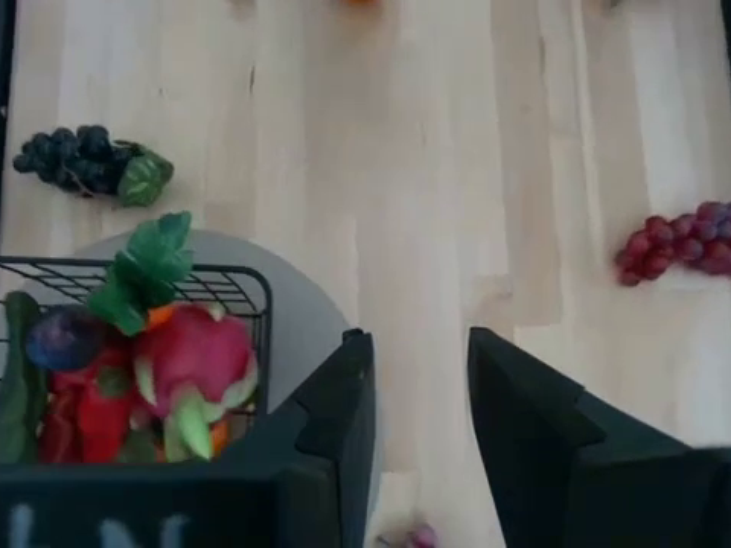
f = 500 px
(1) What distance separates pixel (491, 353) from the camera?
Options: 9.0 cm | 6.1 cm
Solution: 9.0 cm
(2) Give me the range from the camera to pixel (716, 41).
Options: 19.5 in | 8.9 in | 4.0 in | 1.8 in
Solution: 19.5 in
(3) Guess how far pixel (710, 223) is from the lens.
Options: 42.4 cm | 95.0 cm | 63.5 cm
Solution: 42.4 cm
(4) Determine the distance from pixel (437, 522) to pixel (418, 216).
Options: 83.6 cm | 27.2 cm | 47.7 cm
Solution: 27.2 cm
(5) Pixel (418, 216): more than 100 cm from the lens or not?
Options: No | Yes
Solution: No
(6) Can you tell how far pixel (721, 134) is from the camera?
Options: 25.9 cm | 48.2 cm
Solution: 48.2 cm
